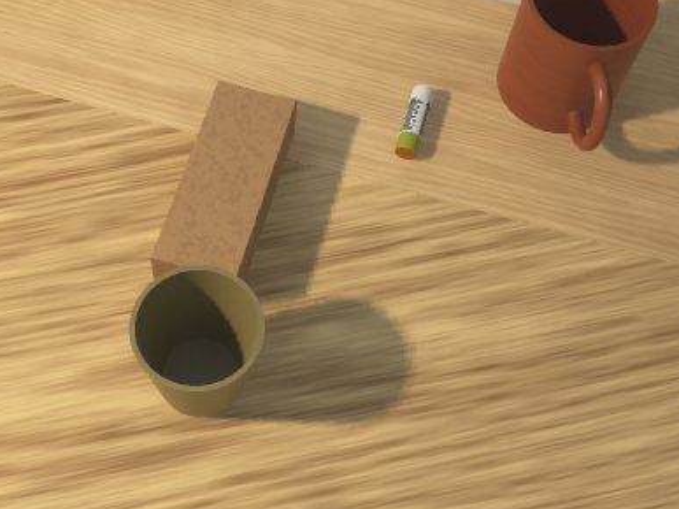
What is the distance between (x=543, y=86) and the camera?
71.5 centimetres

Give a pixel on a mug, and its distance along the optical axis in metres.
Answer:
(585, 13), 0.755 metres

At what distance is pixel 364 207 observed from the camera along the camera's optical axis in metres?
0.718

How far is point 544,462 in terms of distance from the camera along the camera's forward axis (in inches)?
25.90

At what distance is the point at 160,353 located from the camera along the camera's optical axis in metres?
0.648

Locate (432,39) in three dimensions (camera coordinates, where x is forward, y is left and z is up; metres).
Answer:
(0.778, -0.063, 0.145)

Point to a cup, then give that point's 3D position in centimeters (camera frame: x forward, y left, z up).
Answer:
(197, 337), at (66.8, 8.2, -4.8)

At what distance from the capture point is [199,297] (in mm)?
632

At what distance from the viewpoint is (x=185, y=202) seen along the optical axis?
66.6 cm

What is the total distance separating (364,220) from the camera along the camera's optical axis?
0.715m

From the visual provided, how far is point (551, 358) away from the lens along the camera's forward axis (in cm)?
68.5
